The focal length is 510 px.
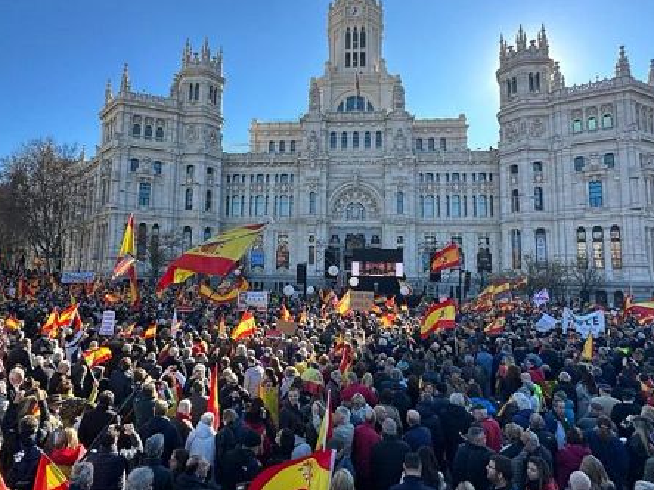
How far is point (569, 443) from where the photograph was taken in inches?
291

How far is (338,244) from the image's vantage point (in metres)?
64.3

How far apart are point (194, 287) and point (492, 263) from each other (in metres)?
35.9

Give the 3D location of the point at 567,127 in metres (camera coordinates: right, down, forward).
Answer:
(27.14, -13.25, 60.08)

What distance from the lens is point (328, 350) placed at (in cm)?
1696

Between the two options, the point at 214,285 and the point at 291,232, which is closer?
the point at 214,285

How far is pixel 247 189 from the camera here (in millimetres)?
66079

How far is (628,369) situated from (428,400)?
606cm

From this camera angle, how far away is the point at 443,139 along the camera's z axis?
236 ft

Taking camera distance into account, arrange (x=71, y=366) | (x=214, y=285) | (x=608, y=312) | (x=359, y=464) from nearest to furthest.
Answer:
(x=359, y=464) < (x=71, y=366) < (x=608, y=312) < (x=214, y=285)

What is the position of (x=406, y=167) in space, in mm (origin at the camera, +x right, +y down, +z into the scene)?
(9814, -9619, 64784)

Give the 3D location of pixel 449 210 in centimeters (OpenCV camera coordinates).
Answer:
(1515, -429, 6495)

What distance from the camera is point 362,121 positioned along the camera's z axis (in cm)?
6696

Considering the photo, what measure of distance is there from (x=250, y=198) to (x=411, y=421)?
2354 inches

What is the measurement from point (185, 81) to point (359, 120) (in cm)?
2283

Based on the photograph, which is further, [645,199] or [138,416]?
[645,199]

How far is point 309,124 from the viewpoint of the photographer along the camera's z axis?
6664cm

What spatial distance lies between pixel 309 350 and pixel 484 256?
51.8 meters

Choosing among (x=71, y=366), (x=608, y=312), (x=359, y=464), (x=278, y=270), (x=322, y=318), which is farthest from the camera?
(x=278, y=270)

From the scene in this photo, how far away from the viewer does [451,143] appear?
7145 cm

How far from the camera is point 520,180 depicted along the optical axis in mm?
61148

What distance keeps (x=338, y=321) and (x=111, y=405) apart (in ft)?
59.1

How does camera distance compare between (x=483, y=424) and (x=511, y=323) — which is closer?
(x=483, y=424)
